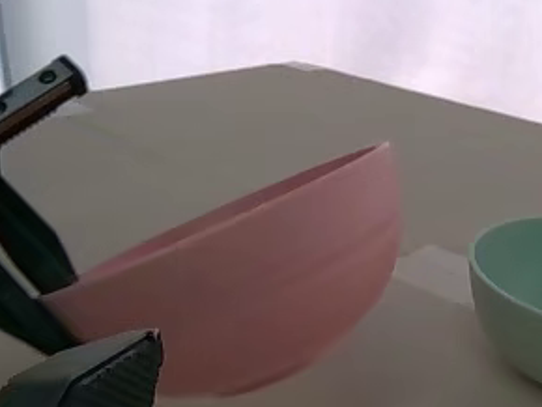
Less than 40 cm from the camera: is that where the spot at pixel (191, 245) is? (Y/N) Y
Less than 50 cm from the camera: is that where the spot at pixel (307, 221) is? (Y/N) Y
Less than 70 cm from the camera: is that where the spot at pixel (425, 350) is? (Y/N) Y
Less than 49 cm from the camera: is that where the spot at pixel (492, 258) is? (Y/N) Y
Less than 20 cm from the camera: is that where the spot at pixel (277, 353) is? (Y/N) N
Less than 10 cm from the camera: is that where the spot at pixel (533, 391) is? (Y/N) N
